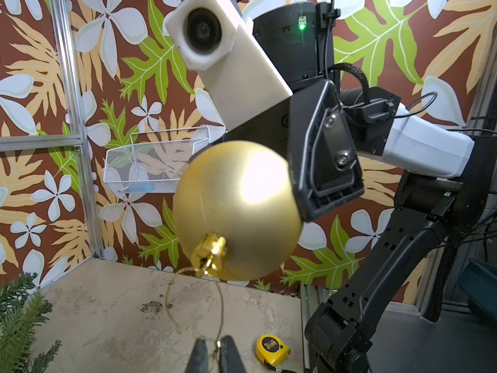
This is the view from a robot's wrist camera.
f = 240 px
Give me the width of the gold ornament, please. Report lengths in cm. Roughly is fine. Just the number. 5
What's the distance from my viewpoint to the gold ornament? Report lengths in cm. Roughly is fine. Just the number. 8
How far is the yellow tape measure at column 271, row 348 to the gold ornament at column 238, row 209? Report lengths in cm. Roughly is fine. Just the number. 49
